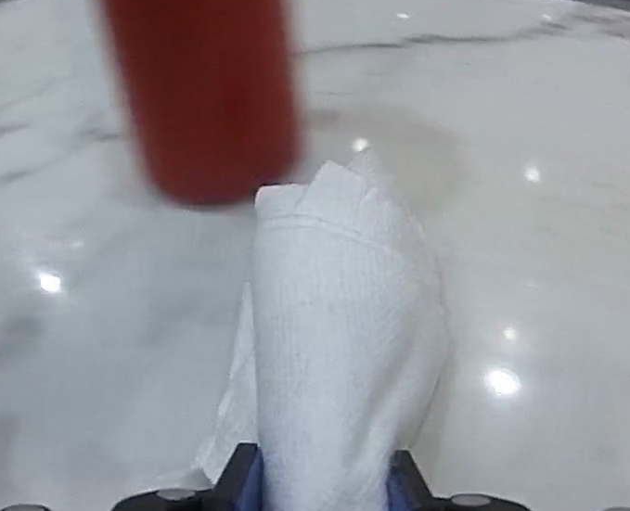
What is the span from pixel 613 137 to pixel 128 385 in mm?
204

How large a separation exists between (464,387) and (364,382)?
0.054 metres

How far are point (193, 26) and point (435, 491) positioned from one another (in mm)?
145

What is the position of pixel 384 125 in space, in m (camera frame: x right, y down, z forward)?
(0.027, -0.051, 0.271)

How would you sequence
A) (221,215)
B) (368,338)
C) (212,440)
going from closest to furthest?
(368,338)
(212,440)
(221,215)

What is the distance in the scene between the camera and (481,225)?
0.229 meters

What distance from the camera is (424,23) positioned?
328 mm

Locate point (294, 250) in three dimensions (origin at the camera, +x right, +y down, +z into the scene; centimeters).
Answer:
(-0.5, -0.1, 16.4)

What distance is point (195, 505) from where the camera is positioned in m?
0.098

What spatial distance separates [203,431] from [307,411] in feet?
0.178

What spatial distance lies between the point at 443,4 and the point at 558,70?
0.261ft

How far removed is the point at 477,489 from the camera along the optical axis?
165 mm

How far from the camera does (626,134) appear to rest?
0.261 metres

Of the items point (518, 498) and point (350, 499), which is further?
point (518, 498)

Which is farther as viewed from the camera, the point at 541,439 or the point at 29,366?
the point at 29,366

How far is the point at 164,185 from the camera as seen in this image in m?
0.243

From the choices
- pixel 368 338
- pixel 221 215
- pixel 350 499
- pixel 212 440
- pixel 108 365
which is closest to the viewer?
pixel 350 499

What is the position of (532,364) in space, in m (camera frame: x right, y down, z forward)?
(0.062, 0.030, 0.190)

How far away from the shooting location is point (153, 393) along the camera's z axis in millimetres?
192

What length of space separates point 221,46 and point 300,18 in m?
0.152

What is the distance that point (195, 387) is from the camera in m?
0.193

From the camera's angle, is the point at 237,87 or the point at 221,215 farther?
the point at 221,215

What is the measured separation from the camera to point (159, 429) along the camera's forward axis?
0.601 ft
